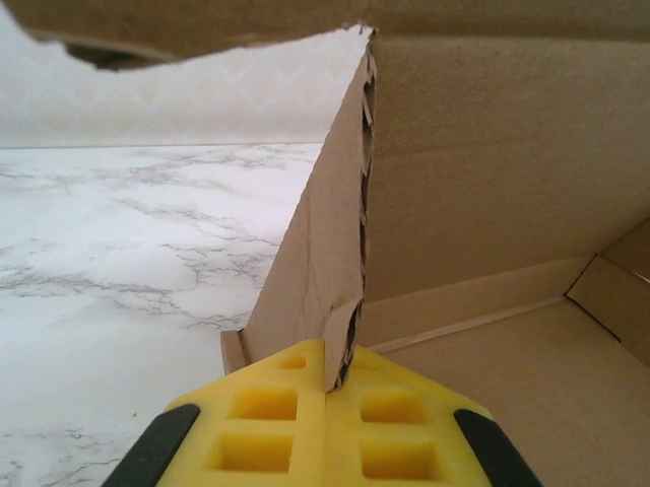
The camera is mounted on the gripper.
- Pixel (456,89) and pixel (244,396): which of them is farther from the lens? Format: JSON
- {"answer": "pixel (456,89)"}
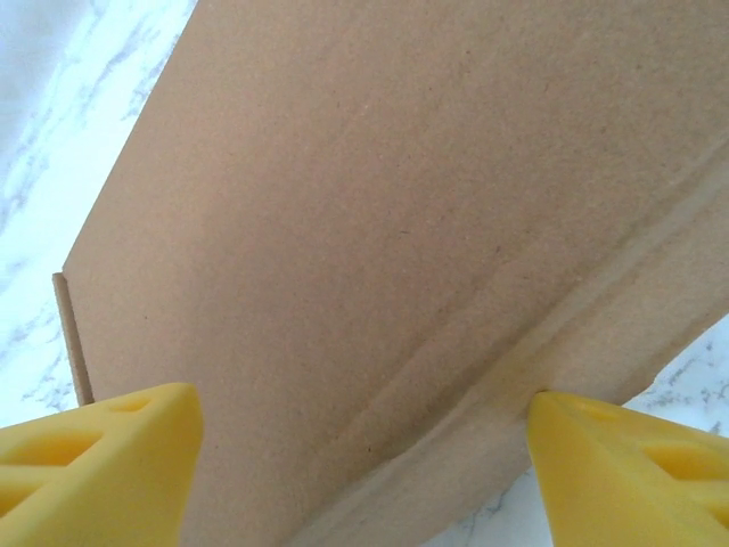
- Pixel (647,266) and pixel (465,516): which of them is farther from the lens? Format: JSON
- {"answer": "pixel (465,516)"}
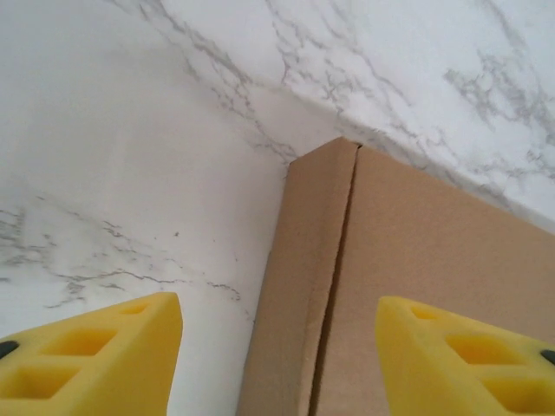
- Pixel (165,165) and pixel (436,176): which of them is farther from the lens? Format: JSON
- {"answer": "pixel (436,176)"}
